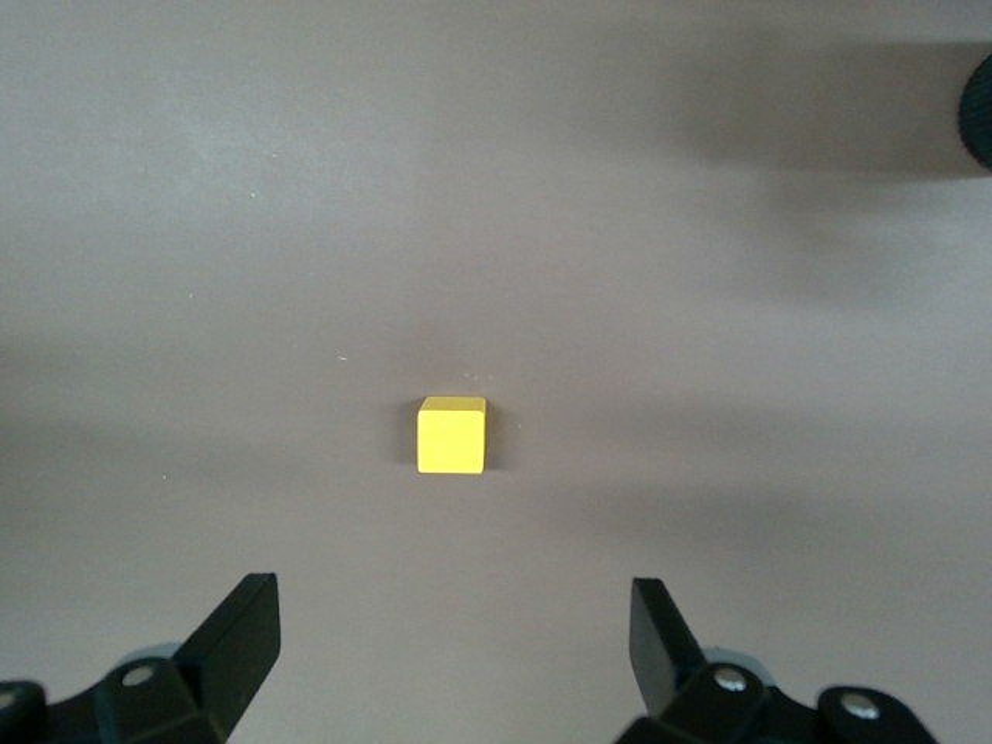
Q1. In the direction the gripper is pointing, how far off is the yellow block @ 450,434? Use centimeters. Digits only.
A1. 28.4

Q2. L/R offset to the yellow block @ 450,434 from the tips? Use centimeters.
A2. left 2.3

